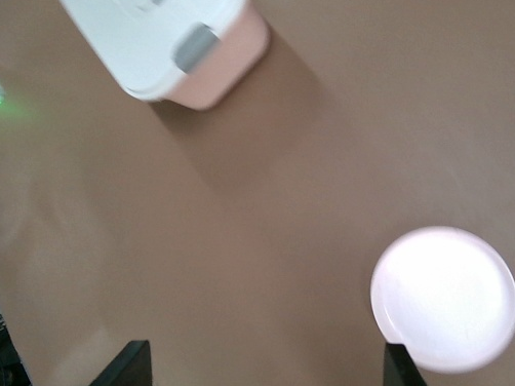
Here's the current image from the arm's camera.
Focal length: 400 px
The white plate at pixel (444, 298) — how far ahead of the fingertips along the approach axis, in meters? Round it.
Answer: 0.36 m
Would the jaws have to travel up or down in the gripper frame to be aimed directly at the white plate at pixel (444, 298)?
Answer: down
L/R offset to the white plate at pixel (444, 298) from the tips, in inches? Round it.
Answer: right: 8 in
